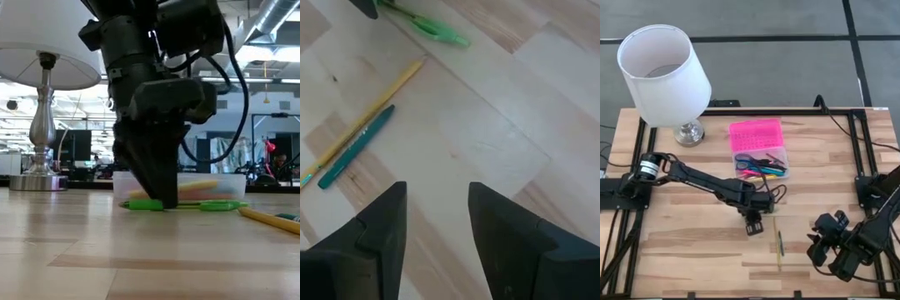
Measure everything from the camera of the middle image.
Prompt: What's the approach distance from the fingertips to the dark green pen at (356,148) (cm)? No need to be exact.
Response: Approx. 12 cm.

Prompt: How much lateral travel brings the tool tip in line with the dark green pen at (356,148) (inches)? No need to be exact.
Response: 2 in left.

